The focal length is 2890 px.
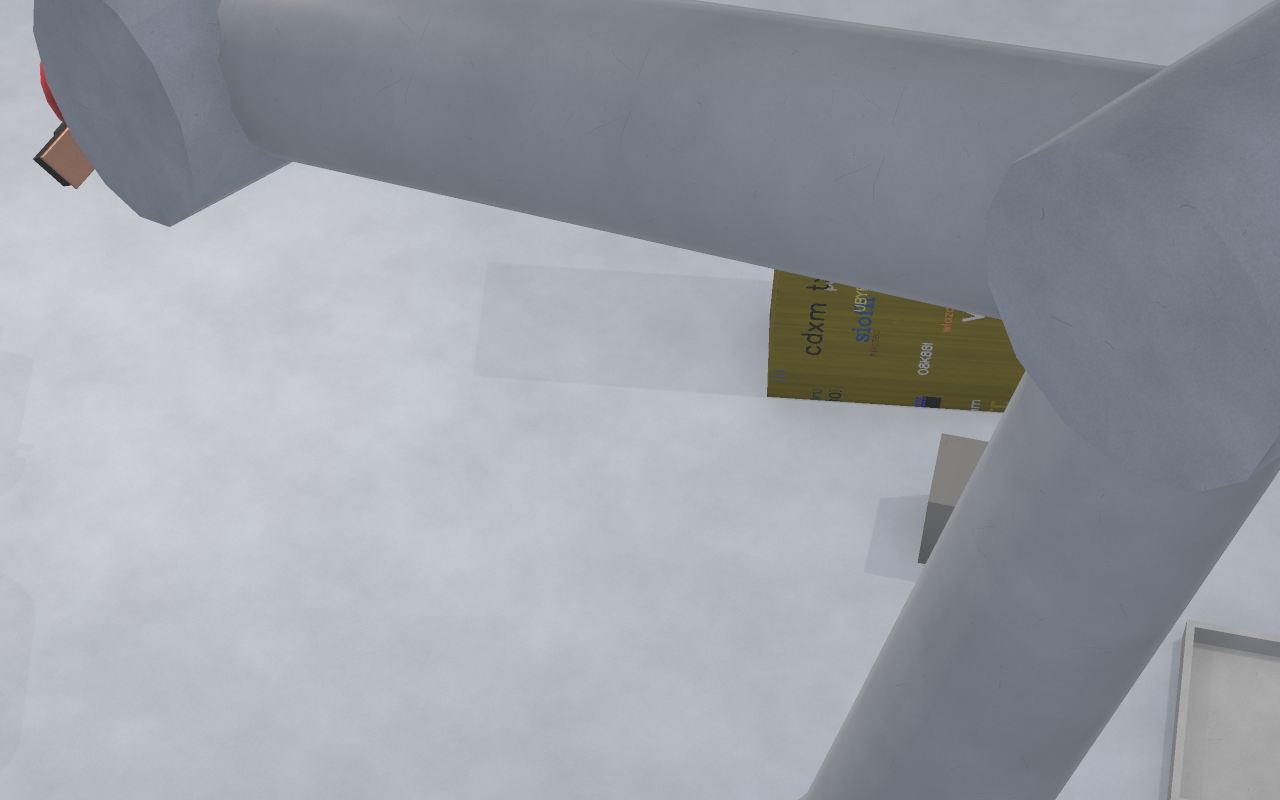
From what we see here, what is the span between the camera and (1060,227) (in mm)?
782

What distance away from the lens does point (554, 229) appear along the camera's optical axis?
1.64 m

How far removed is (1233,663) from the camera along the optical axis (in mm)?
1444

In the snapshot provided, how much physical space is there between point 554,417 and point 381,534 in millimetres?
122

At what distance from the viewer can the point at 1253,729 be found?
1.42 metres

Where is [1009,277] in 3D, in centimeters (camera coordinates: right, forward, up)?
(10.4, 81.0, 3.4)

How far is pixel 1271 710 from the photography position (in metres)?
1.43

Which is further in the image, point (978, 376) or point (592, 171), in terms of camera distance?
point (978, 376)

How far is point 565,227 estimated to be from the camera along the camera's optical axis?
5.397 ft

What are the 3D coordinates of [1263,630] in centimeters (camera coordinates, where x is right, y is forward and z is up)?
(31.6, 146.4, -11.7)

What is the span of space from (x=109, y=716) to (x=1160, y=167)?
792mm

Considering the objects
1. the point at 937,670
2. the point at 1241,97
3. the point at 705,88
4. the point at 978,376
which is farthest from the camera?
the point at 978,376

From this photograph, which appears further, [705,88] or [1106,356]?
[705,88]

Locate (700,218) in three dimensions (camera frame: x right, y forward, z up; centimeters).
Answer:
(1.9, 91.6, 5.8)

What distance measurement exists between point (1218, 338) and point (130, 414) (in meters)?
0.89

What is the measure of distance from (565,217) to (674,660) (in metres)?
0.49

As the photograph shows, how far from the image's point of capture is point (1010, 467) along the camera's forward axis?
0.89 meters

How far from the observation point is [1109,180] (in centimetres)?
75.6

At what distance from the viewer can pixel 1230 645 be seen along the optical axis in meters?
1.45

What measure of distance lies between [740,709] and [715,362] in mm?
235

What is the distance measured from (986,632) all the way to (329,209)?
788 mm

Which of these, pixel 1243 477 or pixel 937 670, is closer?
pixel 1243 477

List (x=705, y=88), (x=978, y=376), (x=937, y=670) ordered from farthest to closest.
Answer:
1. (x=978, y=376)
2. (x=937, y=670)
3. (x=705, y=88)
